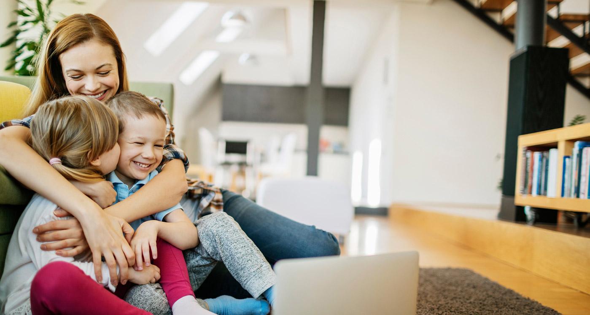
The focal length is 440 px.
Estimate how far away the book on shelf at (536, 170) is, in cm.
211.1
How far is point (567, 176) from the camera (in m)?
1.863
